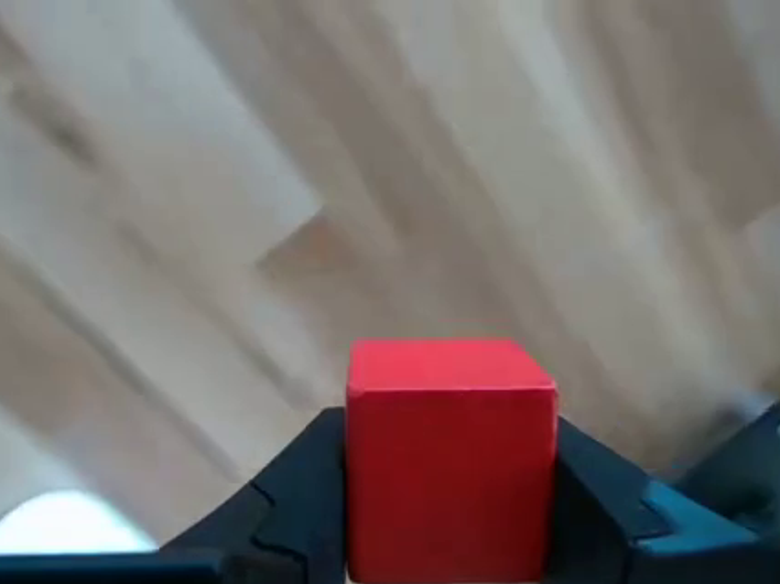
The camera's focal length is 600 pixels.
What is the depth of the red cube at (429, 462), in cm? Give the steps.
Actual span: about 2.9 cm
Opposite edges: (346, 462), (555, 462)
Span in pixels = 555 - 346 = 209 px
Depth = focal length * actual span / span in pixels = 600 * 2.9 / 209 = 8.3 cm
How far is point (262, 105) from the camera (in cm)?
19.8
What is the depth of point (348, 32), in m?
0.198
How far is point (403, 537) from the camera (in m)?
0.085
